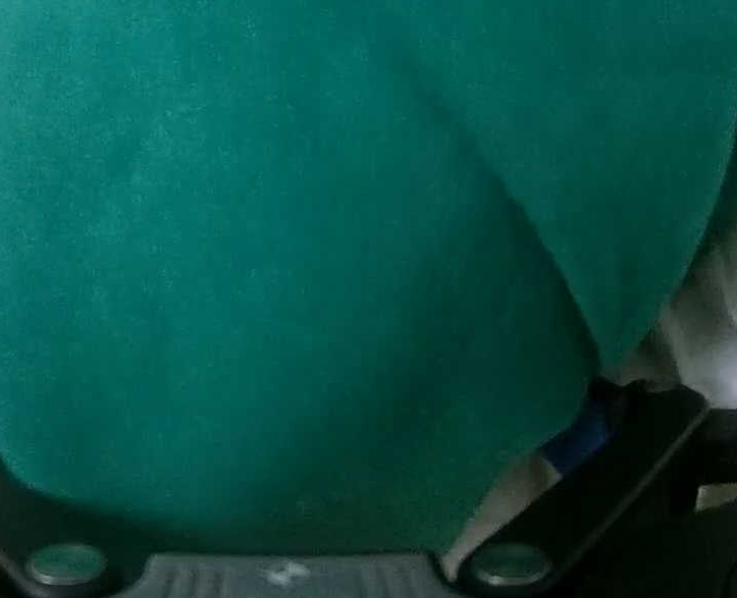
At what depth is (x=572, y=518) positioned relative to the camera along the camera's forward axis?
7.0cm

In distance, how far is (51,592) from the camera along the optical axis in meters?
0.06

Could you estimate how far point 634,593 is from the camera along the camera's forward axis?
0.187 feet

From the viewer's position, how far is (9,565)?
59 millimetres

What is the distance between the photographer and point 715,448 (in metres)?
0.09

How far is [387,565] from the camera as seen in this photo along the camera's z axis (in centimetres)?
6.4
